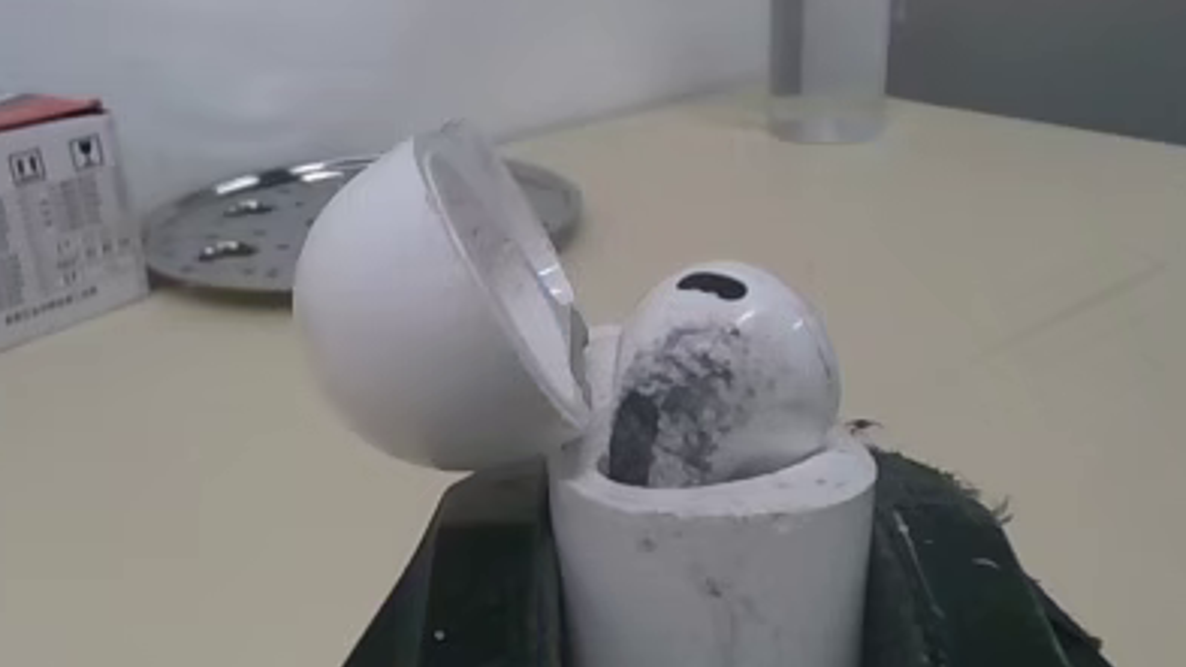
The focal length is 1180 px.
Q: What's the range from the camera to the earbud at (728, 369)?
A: Its depth is about 0.073 m.
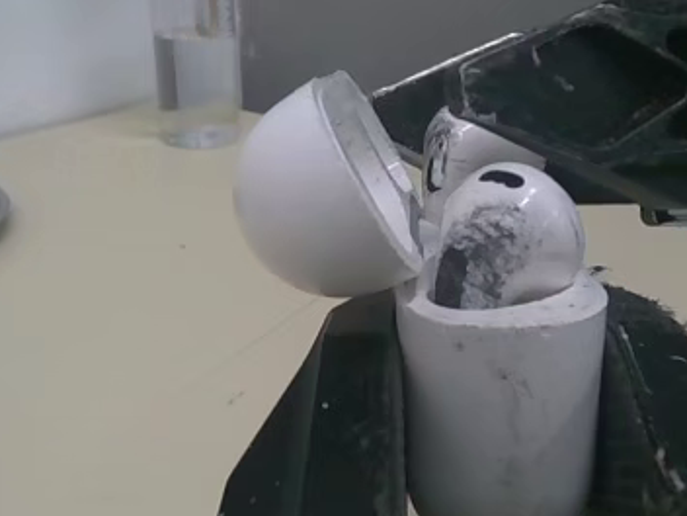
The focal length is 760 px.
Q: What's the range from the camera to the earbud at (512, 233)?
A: Its depth is about 0.072 m.
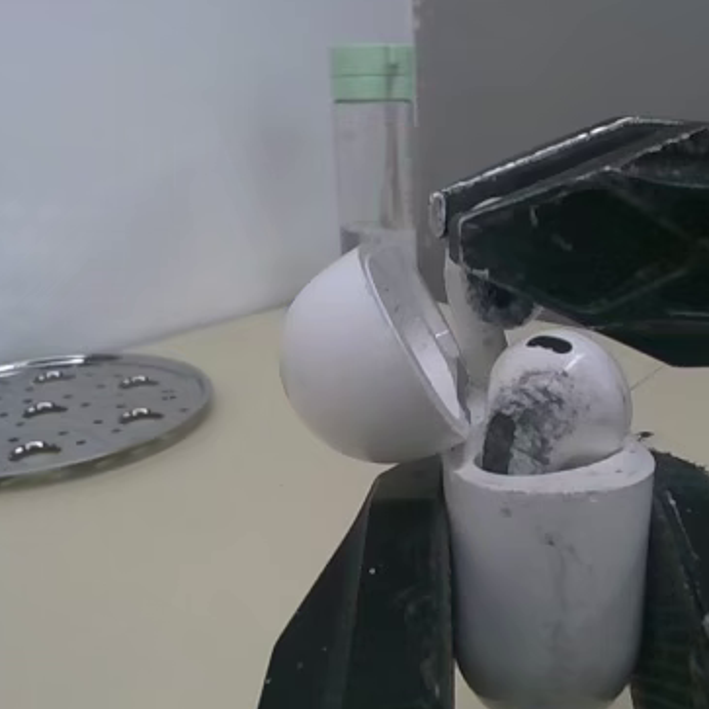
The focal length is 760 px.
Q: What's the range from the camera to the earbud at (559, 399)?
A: Its depth is about 0.070 m.
